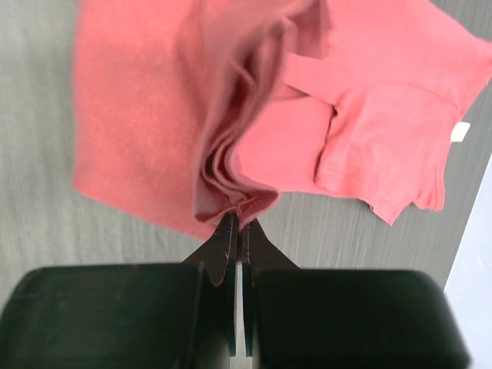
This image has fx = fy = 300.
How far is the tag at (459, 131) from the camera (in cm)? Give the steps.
Actual size ≈ 2.8 cm
Opposite edges: (454, 141), (464, 122)
Size in the image = sqrt((464 - 454)^2 + (141 - 122)^2) = 21 px
Distance from the camera = focal length * actual size / size in the image = 300 * 2.8 / 21 = 40.0 cm
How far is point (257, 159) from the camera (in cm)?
27.4
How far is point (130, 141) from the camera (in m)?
0.18
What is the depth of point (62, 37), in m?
0.18
